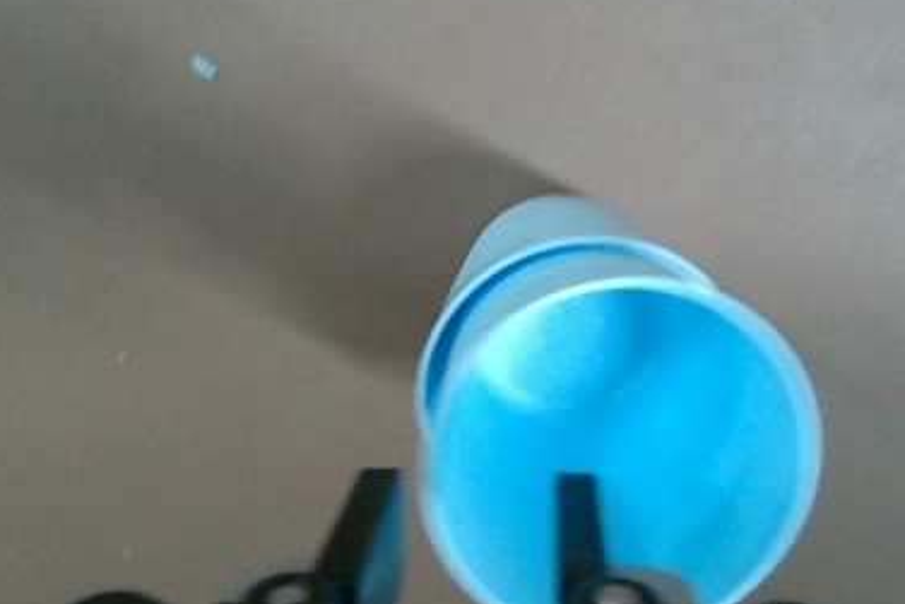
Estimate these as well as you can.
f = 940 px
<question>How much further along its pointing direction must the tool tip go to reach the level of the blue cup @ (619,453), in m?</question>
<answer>0.093 m.</answer>
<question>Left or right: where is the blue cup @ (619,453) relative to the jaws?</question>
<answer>Right.</answer>
